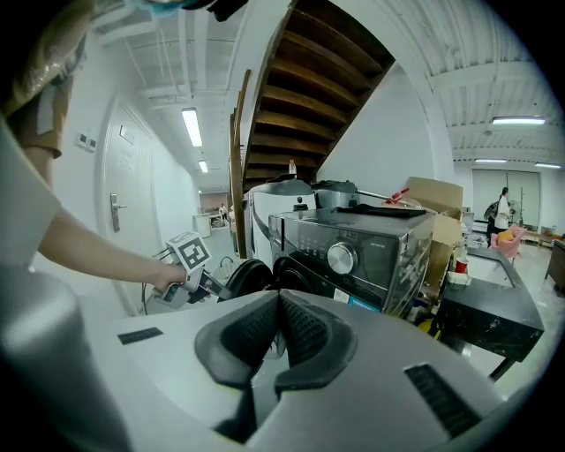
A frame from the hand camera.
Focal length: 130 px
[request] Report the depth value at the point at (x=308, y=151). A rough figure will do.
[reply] approximately 1.7 meters
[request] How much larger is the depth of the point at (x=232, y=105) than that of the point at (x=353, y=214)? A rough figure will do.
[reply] approximately 1.1 meters
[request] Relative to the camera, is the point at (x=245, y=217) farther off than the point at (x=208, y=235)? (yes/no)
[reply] no
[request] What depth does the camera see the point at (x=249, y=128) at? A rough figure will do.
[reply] approximately 1.2 meters
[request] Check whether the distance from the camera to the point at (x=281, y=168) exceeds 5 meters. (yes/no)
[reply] no
